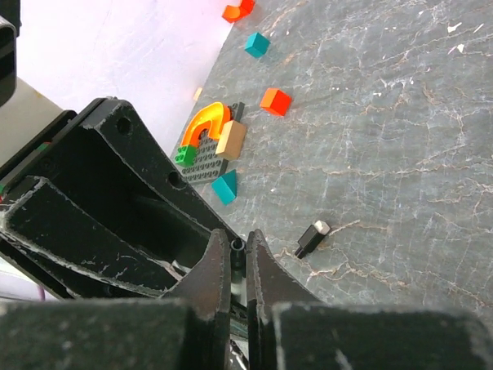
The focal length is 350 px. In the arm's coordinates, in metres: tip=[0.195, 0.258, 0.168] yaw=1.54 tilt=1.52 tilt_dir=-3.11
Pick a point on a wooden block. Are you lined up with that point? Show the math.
Wooden block: at (228, 150)
Going straight down, the gripper lands at: (241, 236)
Gap right in the image ≈ -0.194 m
Gap up in the image ≈ 0.261 m
Image right, in the arm's axes = (cos(yaw), sin(yaw)) = (cos(1.54), sin(1.54)) = (0.031, 1.000)
Image up, in the arm's axes = (-sin(yaw), cos(yaw)) = (-1.000, 0.031)
Move = gap right * image right + gap up * image up = -0.194 * (0.031, 1.000) + 0.261 * (-1.000, 0.031) = (-0.267, -0.186) m
Target = tip + move = (0.195, 0.258) + (-0.267, -0.186) = (-0.072, 0.072) m
Distance to move = sqrt((-0.267)^2 + (-0.186)^2) = 0.325 m
Lined up (within 0.02 m)? 0.325 >= 0.02, so no
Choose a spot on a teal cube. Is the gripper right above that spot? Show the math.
Teal cube: at (225, 181)
Going straight down, the gripper lands at: (241, 236)
Gap right in the image ≈ -0.200 m
Gap up in the image ≈ 0.212 m
Image right, in the arm's axes = (cos(yaw), sin(yaw)) = (cos(1.54), sin(1.54)) = (0.031, 1.000)
Image up, in the arm's axes = (-sin(yaw), cos(yaw)) = (-1.000, 0.031)
Move = gap right * image right + gap up * image up = -0.200 * (0.031, 1.000) + 0.212 * (-1.000, 0.031) = (-0.218, -0.193) m
Target = tip + move = (0.195, 0.258) + (-0.218, -0.193) = (-0.023, 0.065) m
Distance to move = sqrt((-0.218)^2 + (-0.193)^2) = 0.291 m
Lined up (within 0.02 m)? 0.291 >= 0.02, so no
